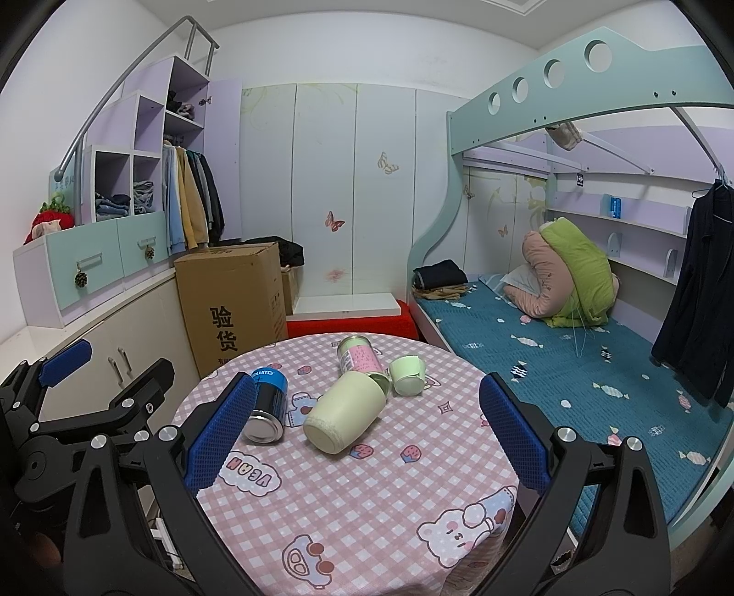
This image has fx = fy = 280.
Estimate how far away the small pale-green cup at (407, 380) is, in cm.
47.1
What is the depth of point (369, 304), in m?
1.754
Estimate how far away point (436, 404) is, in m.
0.428
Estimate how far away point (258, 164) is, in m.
1.596
